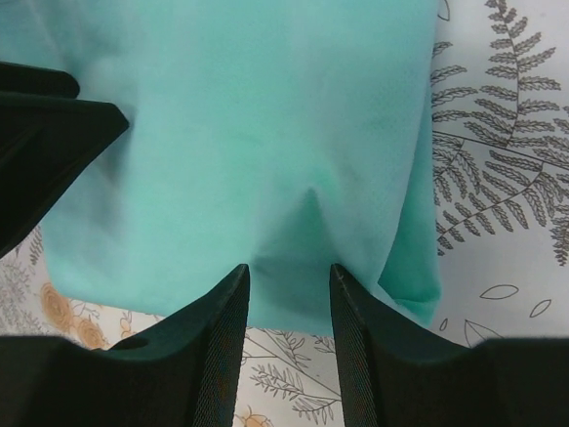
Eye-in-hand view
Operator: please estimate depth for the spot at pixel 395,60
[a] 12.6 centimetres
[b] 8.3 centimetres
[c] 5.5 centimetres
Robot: [a]
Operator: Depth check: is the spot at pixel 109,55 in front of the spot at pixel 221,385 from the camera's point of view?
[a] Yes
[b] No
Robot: [b]
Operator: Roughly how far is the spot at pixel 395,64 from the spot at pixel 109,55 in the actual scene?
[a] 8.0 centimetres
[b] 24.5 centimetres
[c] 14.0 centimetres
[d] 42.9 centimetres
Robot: [c]
